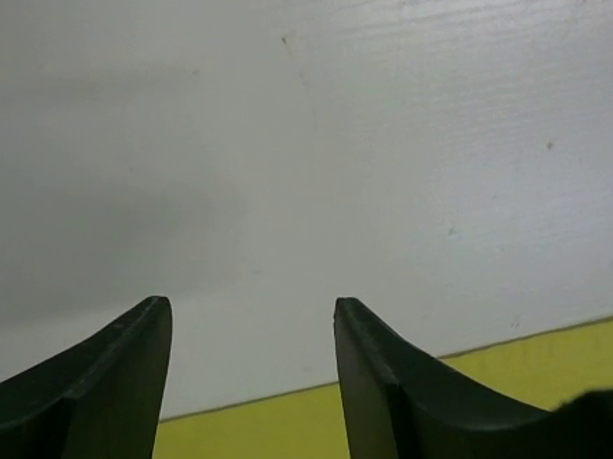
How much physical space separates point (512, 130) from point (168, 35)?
5.86 inches

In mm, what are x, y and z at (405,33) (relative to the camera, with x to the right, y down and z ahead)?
(38, -78, 220)

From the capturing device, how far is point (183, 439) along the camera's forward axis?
289mm

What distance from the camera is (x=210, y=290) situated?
0.838 ft

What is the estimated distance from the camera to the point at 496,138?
0.793ft

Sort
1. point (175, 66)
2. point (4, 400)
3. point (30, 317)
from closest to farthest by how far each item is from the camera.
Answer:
point (4, 400)
point (175, 66)
point (30, 317)

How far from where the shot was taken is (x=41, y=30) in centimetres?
20.3

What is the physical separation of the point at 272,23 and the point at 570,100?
0.13 metres

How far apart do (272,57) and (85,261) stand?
0.404 feet

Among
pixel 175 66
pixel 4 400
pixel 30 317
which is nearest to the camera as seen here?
pixel 4 400

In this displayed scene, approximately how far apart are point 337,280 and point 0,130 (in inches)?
6.32

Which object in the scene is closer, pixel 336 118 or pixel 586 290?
pixel 336 118

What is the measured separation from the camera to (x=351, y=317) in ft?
0.40

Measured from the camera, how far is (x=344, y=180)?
0.24 metres

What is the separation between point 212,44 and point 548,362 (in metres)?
0.22

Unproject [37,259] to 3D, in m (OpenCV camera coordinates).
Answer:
(-0.123, 0.013, 0.240)

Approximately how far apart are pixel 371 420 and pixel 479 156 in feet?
0.58

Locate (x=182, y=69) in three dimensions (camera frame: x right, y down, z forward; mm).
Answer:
(-50, -64, 215)

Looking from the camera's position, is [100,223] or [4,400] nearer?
[4,400]

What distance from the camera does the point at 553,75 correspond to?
23.4 cm

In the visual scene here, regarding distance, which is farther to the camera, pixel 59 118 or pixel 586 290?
pixel 586 290

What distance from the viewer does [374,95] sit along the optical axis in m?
0.23

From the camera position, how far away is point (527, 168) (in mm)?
249
